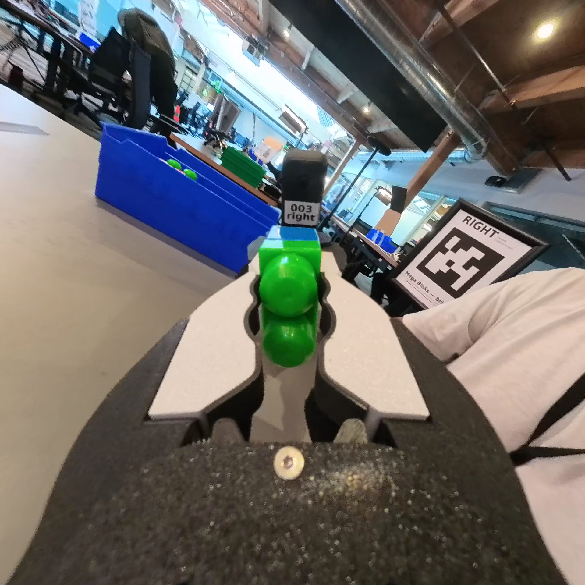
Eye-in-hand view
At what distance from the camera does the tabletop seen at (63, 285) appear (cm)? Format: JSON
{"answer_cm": 22.0}
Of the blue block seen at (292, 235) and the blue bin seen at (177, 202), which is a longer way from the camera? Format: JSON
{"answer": "blue bin"}
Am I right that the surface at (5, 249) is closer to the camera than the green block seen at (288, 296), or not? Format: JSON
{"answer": false}
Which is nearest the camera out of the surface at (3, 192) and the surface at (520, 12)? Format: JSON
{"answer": "surface at (3, 192)"}
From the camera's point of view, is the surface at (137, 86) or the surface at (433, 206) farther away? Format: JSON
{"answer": "surface at (433, 206)"}
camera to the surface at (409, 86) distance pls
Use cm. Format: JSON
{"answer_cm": 346.5}
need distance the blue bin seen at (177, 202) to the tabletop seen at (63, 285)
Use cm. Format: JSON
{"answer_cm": 20.1}
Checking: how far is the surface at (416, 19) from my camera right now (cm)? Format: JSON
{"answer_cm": 293.9}
